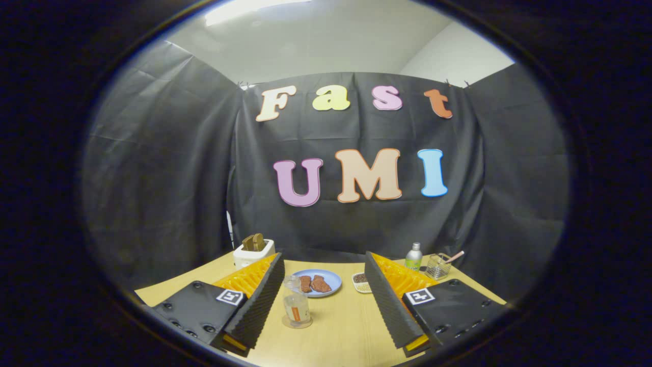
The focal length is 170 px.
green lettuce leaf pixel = not in the image
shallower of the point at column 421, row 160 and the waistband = waistband not found
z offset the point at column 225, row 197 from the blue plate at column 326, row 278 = 0.36 meters
